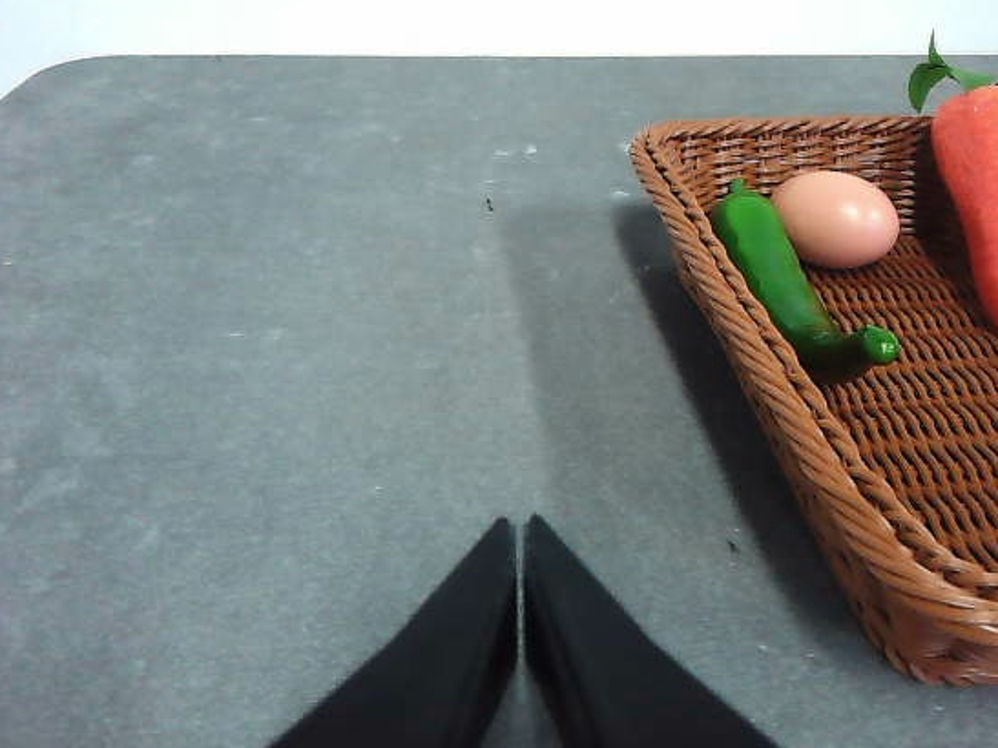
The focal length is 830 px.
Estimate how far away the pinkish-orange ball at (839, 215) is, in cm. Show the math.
Real size ≈ 4.7 cm
Endpoints: (817, 172), (864, 265)
Size in pixels = √((864 - 817)² + (265 - 172)²) = 104 px
Distance from the camera = focal length · real size / size in pixels = 830 · 4.7 / 104 = 37.5 cm
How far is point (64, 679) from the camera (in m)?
0.223
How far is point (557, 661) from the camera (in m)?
0.087
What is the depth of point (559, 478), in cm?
29.1
